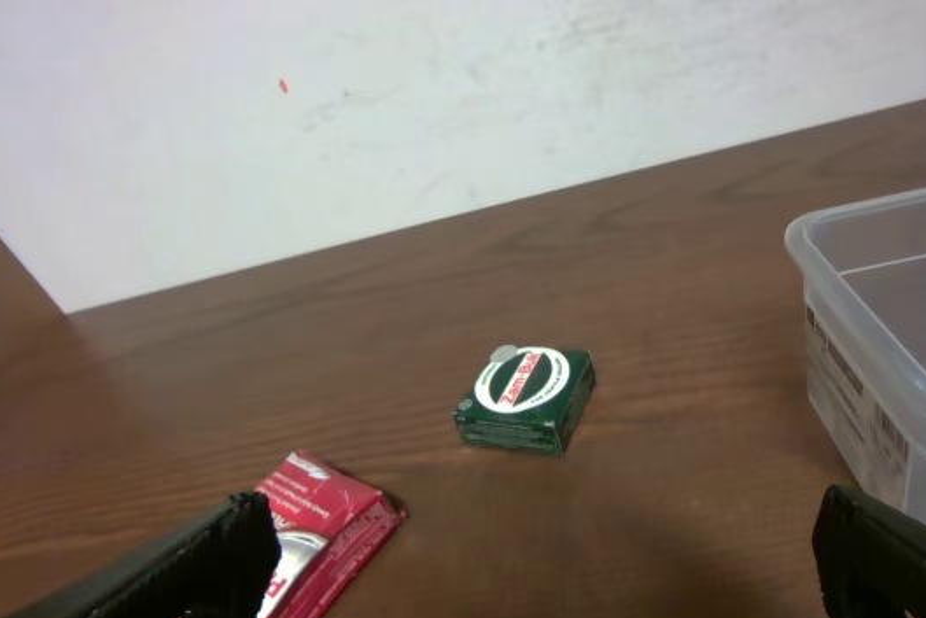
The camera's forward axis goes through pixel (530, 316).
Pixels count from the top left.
Describe the red packet's position with the gripper's fingertips as the reference point: three values x, y, z in centimetres, camera axes x forward, y right, z up. 17.3, -9.0, -6.3
